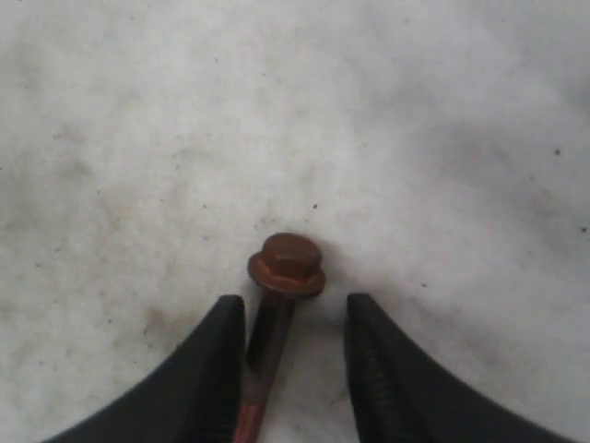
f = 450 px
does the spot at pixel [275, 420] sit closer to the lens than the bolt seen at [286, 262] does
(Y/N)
N
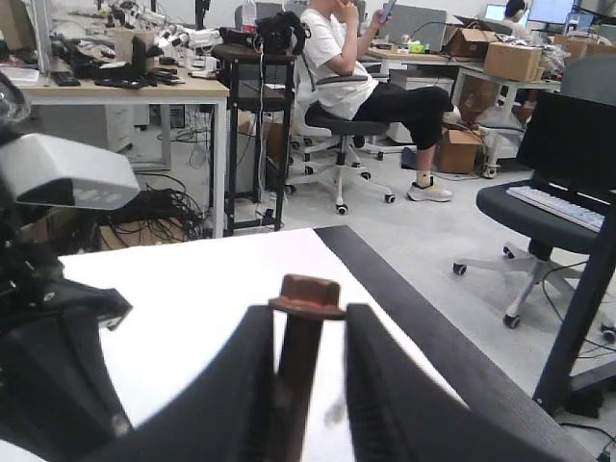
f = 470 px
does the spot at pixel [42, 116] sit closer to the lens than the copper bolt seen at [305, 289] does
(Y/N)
N
